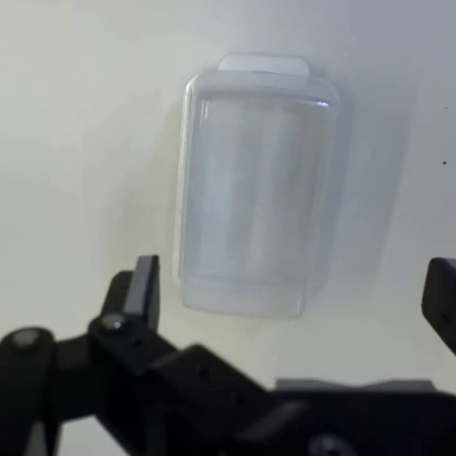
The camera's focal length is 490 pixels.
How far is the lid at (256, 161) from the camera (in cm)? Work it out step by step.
Actual size ~ 18.7 cm
Endpoints: (245, 314), (264, 56)
Size in pixels = sqrt((264 - 245)**2 + (314 - 56)**2) = 259 px
Distance = focal length * actual size / size in pixels = 490 * 18.7 / 259 = 35.4 cm
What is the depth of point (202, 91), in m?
0.331
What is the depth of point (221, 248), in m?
0.366
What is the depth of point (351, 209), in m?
0.350
